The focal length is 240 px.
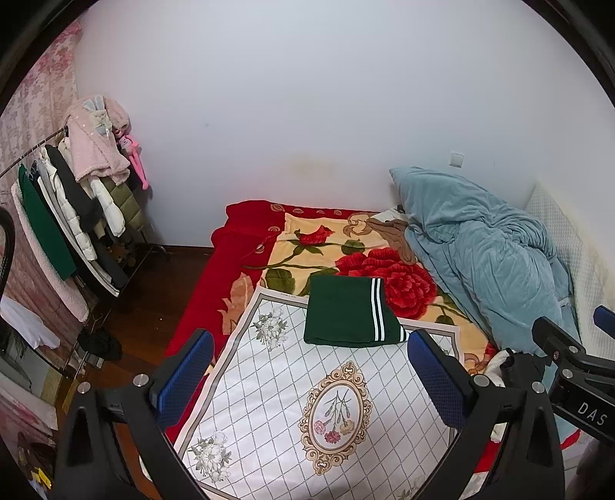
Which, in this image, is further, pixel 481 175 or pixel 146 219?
pixel 146 219

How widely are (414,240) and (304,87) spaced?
0.998m

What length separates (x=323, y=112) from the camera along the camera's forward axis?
1.046m

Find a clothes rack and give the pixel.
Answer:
(77, 215)

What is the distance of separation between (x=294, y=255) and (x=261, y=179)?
543 mm

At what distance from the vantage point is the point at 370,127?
1078 millimetres

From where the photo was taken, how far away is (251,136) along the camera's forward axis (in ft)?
3.809

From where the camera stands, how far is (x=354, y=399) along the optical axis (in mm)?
690

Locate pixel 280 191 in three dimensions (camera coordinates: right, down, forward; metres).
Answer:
(-0.184, -0.426, 1.398)

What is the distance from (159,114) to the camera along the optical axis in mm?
1018

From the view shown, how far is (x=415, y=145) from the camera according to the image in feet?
3.633

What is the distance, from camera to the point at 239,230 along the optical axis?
4.218 ft

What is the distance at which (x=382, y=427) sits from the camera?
0.608m

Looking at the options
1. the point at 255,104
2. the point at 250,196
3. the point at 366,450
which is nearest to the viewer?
the point at 366,450

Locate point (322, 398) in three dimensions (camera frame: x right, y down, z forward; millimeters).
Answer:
(45, 474, 691)

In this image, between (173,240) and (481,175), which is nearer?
(481,175)

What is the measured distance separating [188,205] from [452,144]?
1.806 meters

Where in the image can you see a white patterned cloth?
(292, 404)

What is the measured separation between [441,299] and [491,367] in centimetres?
43.2

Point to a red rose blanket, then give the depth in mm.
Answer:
(369,269), 1114 mm

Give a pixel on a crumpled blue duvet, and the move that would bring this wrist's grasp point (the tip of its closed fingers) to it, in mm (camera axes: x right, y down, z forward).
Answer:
(481,254), offset (765, -58, 698)
